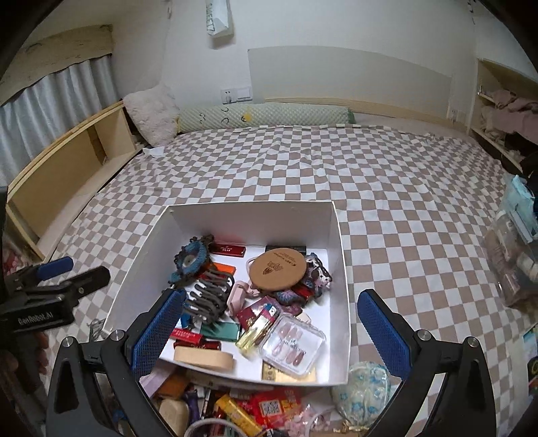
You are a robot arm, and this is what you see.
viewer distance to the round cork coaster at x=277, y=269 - 34.1 centimeters.
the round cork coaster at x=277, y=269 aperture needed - 9.7 centimeters.
